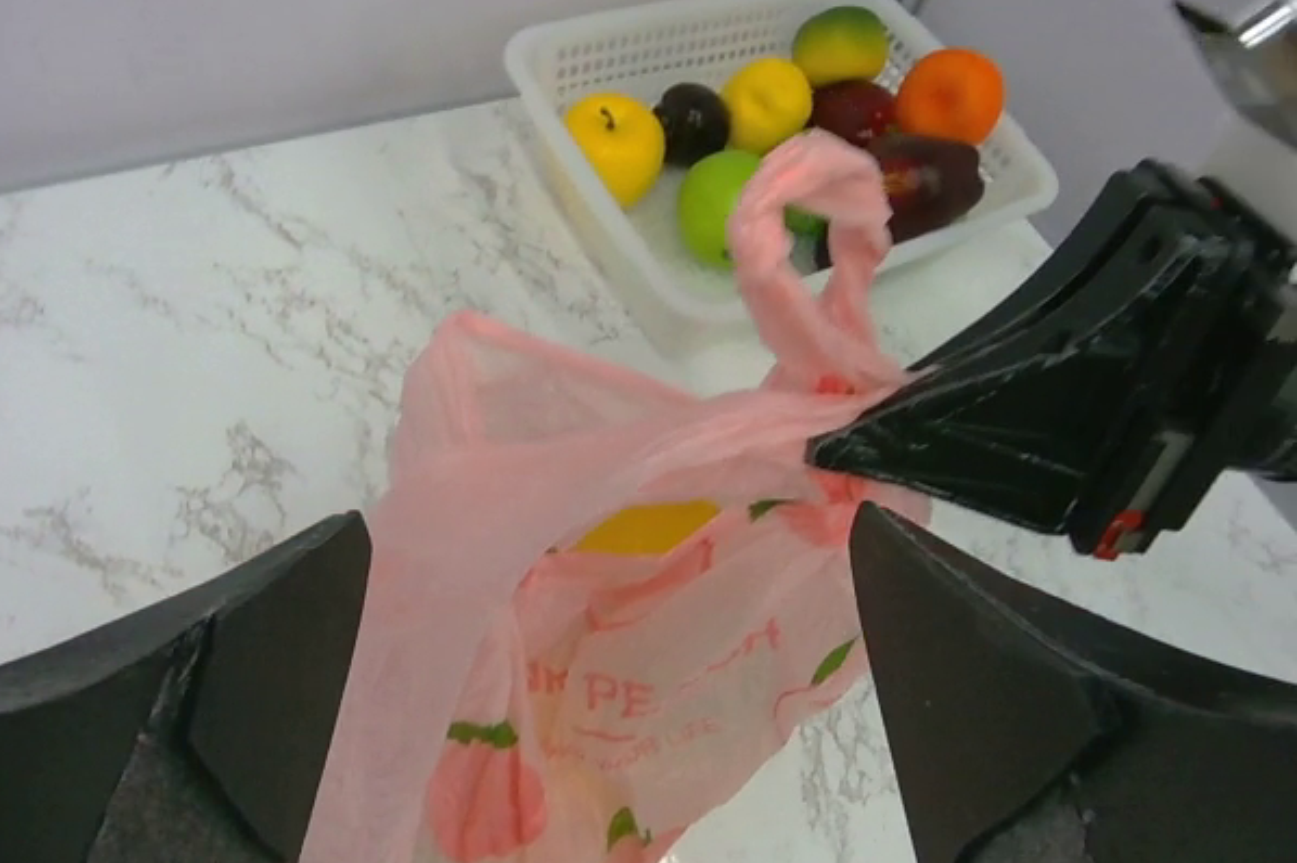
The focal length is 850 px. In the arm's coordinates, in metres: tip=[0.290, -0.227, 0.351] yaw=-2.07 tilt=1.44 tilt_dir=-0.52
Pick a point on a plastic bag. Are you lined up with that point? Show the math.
Plastic bag: at (562, 699)
Going straight down, the gripper lands at: (502, 765)
Error right in the picture ≈ 0.023 m
Error up in the picture ≈ 0.027 m
Picture right, in the arm's axes = (cos(yaw), sin(yaw)) = (cos(-2.07), sin(-2.07)) = (-0.479, -0.878)
Picture up, in the arm's axes = (-sin(yaw), cos(yaw)) = (0.878, -0.479)
Move = error right · picture right + error up · picture up = 0.023 · (-0.479, -0.878) + 0.027 · (0.878, -0.479) = (0.013, -0.033) m
Target = tip + move = (0.290, -0.227) + (0.013, -0.033) = (0.303, -0.260) m
Distance to move = √(0.013² + (-0.033)²) = 0.035 m
Lined up (within 0.02 m)? 0.035 ≥ 0.02, so no
